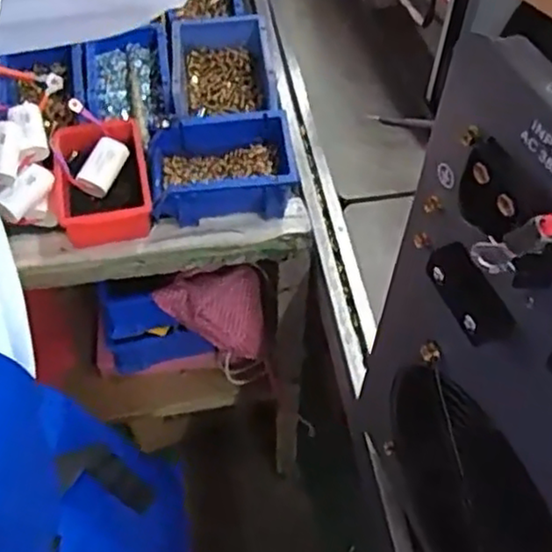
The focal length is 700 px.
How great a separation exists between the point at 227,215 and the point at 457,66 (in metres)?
0.482

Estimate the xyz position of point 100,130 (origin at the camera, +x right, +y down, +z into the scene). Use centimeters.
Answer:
(-20.3, -16.8, 78.9)

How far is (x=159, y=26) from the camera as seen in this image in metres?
0.862

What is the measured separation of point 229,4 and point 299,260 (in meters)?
0.388

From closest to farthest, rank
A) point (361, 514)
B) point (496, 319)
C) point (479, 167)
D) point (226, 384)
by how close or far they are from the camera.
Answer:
1. point (479, 167)
2. point (496, 319)
3. point (226, 384)
4. point (361, 514)

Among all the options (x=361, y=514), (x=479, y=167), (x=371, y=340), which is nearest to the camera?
(x=479, y=167)

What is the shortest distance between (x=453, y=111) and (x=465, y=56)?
0.093 feet

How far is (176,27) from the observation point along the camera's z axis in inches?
33.43

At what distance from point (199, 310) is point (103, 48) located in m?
0.356

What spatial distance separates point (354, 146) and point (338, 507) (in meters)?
0.766

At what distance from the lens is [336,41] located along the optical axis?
991 millimetres

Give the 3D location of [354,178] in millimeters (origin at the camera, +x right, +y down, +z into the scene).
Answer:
(101, -124, 884)

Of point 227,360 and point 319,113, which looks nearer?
point 319,113

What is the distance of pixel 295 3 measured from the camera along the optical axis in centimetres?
106.0

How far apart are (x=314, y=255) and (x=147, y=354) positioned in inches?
13.66

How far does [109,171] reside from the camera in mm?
757

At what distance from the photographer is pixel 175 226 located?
77.3 cm

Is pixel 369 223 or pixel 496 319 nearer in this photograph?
pixel 496 319

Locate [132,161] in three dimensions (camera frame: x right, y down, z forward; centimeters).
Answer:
(-16.2, -13.0, 77.7)

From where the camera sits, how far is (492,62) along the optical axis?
0.290 m

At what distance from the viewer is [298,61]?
1.015 meters

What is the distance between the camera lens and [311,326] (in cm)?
87.6
